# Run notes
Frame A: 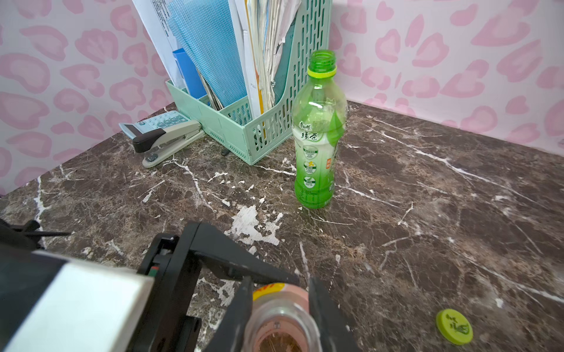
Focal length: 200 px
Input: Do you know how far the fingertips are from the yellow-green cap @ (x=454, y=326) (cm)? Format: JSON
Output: {"result_cm": 25.3}
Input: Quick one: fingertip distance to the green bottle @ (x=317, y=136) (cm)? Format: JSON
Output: {"result_cm": 17.2}
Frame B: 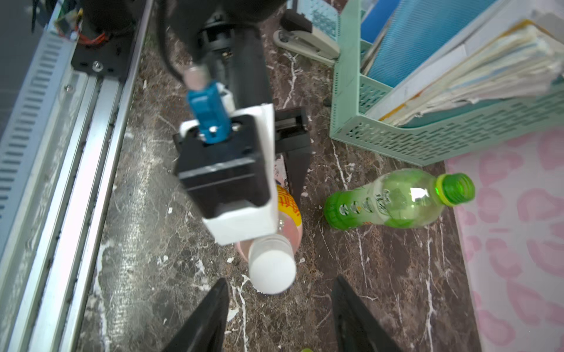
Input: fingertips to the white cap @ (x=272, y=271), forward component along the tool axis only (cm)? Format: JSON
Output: {"result_cm": 2.0}
